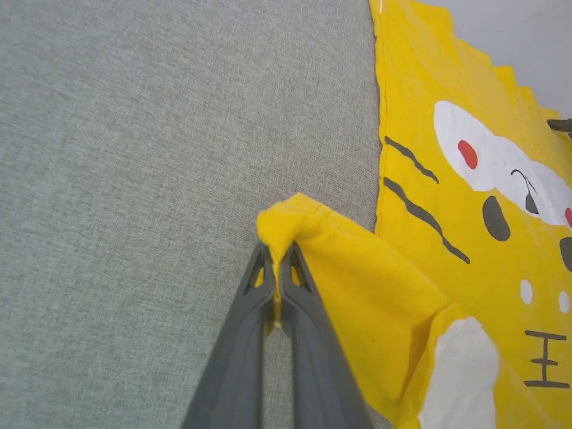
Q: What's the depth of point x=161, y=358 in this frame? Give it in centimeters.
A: 12.5
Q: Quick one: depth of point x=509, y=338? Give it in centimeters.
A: 20.2
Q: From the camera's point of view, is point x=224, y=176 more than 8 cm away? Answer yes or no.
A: Yes
